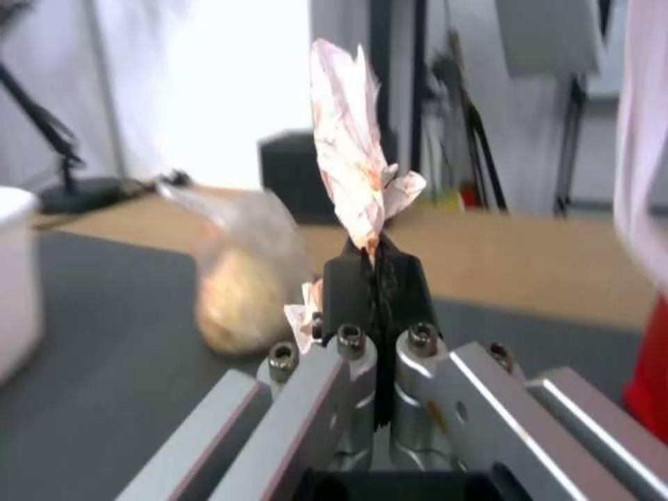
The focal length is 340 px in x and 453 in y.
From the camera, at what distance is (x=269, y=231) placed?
0.28 m

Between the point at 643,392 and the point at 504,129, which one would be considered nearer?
the point at 643,392

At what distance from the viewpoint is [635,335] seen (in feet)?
0.89

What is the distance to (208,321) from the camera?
0.24 metres

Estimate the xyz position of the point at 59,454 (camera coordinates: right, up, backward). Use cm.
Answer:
(-15.1, -8.4, -18.3)

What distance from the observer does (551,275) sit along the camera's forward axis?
0.35 m

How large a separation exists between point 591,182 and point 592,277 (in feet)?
8.28

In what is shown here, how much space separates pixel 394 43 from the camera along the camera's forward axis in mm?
691

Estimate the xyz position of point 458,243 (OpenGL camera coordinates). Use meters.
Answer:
(0.149, 0.006, -0.407)

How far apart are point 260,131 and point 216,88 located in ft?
0.39

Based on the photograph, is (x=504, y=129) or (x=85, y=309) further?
(x=504, y=129)

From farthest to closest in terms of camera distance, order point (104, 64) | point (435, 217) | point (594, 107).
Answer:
1. point (594, 107)
2. point (104, 64)
3. point (435, 217)

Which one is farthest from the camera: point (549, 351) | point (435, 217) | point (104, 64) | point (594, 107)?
point (594, 107)

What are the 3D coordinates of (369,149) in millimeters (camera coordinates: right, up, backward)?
(13, 30, -134)

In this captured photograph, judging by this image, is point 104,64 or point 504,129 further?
point 504,129

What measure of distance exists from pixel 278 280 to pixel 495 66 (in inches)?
98.05

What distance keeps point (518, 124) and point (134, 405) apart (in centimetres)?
263.4

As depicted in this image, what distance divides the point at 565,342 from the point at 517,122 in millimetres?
2433

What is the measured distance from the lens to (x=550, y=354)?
0.25 metres

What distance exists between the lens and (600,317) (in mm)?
290

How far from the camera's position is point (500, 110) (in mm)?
2337

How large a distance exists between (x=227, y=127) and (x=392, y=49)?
36.5 centimetres

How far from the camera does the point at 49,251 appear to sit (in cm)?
42.7
